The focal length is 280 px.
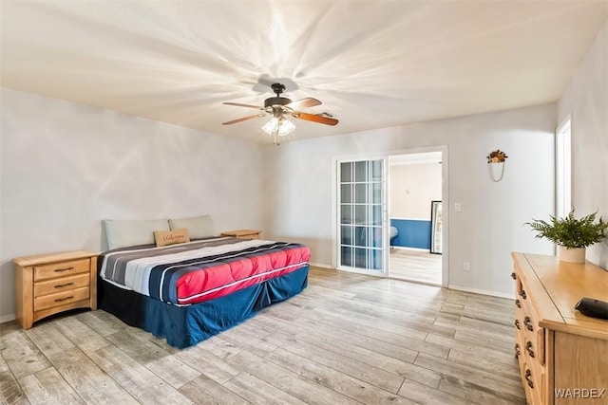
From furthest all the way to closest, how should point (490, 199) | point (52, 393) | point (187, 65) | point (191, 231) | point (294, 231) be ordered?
point (294, 231)
point (191, 231)
point (490, 199)
point (187, 65)
point (52, 393)

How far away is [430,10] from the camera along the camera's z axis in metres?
1.73

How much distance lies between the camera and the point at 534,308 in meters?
1.23

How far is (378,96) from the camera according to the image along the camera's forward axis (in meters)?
3.17

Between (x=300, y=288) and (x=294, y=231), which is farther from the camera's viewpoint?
(x=294, y=231)

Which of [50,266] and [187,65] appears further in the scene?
[50,266]

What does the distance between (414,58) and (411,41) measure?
28 centimetres

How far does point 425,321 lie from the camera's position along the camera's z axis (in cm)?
300

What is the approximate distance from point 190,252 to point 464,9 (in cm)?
346

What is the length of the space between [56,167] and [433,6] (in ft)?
13.6

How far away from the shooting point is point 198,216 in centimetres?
482

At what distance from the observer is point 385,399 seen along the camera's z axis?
1.84 meters

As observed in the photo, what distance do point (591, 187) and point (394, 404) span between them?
217 cm

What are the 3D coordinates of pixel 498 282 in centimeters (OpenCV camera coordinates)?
(264, 108, 375)

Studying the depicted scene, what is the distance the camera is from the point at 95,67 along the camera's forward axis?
250 cm

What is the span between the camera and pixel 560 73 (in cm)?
262

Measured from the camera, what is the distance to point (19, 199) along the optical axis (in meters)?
3.05

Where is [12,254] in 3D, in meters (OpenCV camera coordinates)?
(-3.17, 0.57, 3.01)

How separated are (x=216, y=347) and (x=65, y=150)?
3.01 m

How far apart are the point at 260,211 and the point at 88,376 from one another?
4.22 m

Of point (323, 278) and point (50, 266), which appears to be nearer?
point (50, 266)

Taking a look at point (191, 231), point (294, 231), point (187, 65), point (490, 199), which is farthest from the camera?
point (294, 231)

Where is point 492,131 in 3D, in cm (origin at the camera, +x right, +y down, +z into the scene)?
(257, -97, 377)
